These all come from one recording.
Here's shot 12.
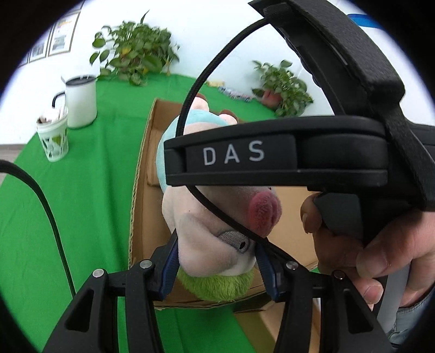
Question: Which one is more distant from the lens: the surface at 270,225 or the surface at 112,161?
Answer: The surface at 112,161

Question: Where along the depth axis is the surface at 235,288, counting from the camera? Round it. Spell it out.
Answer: Ten centimetres

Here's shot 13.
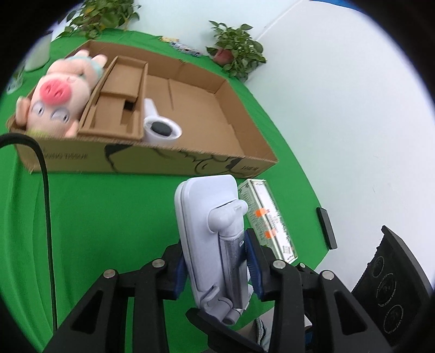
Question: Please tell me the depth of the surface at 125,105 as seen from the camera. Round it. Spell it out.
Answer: Twenty-four centimetres

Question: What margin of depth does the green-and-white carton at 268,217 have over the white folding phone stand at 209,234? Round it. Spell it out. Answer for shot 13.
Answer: Twenty centimetres

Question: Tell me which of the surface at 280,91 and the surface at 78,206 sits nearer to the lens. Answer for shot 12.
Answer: The surface at 78,206

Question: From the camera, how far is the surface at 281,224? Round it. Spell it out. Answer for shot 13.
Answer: Thirty centimetres

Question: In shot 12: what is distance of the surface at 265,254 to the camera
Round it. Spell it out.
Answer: Nine centimetres

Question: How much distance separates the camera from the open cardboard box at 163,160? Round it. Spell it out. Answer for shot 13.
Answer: Twenty-one centimetres

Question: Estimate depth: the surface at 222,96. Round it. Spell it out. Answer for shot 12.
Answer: Seventy-seven centimetres

